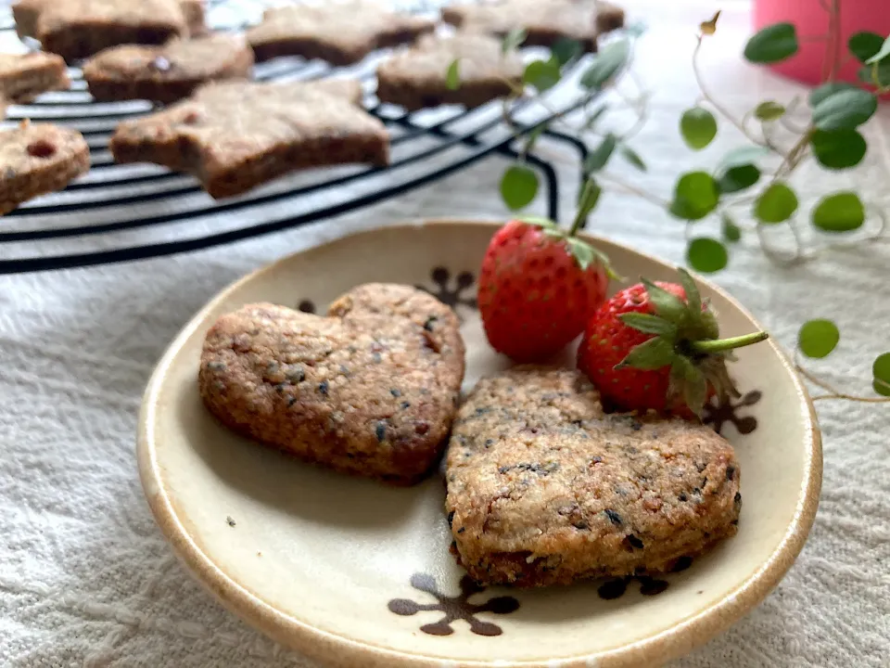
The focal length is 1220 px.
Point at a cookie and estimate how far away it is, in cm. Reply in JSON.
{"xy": [579, 483], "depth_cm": 21.6}
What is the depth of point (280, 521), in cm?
22.8
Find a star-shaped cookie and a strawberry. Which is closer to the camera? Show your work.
Star-shaped cookie: pixel (255, 133), depth ≈ 28.7 cm
Strawberry: pixel (659, 349), depth ≈ 22.8 cm
Depths: 22.8 < 28.7
Closer to the camera: strawberry
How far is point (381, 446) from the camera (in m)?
0.232
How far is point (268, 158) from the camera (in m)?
0.286
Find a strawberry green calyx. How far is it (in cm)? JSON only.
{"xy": [685, 343], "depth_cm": 23.2}
